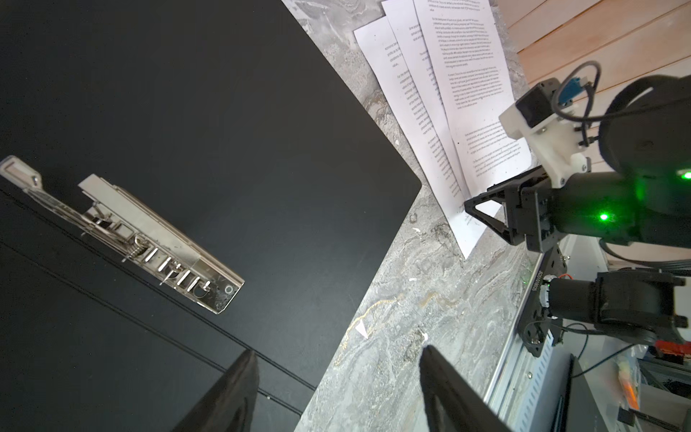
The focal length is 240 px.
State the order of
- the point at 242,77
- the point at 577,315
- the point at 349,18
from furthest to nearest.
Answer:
the point at 577,315 → the point at 349,18 → the point at 242,77

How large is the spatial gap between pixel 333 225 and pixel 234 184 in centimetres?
9.2

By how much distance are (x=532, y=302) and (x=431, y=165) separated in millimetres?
295

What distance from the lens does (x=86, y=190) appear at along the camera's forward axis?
0.13 metres

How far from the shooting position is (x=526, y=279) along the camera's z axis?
1.352 feet

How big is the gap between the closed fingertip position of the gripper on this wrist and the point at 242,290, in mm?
118

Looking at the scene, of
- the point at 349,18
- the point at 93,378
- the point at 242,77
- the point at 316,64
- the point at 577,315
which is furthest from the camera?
the point at 577,315

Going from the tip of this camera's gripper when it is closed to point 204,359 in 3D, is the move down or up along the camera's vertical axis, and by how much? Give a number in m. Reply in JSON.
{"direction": "down", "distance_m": 0.040}

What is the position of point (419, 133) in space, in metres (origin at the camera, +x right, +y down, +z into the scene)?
(0.101, -0.104, 0.302)

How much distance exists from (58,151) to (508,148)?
535mm

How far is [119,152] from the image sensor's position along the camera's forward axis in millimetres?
156

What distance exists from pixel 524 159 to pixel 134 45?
0.55 meters

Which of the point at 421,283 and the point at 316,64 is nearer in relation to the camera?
the point at 316,64

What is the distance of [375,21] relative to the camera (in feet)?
0.91

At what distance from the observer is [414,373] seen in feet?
0.89

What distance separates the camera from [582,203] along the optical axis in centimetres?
22.0

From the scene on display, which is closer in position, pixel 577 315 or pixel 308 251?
pixel 308 251

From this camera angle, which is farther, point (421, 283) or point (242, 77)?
point (421, 283)

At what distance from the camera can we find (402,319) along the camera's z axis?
0.27 m

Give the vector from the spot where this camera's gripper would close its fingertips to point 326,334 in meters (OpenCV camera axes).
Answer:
(-0.010, 0.044, 0.124)

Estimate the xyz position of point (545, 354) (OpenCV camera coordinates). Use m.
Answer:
(0.363, 0.217, 0.422)

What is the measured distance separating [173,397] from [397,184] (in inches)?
10.20

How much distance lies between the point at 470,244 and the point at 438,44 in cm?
26.4

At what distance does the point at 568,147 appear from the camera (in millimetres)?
238

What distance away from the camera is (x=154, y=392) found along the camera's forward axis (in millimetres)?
156

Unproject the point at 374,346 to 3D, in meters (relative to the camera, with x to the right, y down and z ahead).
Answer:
(0.037, 0.119, 0.246)

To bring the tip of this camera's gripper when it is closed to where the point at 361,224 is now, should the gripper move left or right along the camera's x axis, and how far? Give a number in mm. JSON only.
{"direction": "right", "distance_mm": 24}
